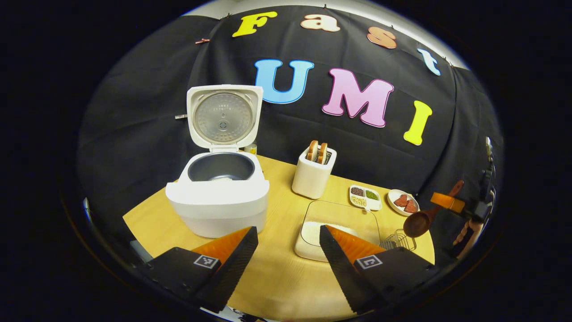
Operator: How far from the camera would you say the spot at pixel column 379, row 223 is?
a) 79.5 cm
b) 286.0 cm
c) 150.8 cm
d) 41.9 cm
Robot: d)
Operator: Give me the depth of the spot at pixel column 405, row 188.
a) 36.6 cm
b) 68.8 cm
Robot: b)
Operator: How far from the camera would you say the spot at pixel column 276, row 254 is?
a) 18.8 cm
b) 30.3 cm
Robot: b)
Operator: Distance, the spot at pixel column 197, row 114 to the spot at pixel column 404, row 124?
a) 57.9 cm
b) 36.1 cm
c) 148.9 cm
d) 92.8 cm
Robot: d)
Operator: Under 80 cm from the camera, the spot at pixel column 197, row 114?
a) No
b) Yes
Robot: b)
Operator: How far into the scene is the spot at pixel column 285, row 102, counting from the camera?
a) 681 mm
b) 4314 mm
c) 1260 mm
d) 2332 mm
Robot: a)
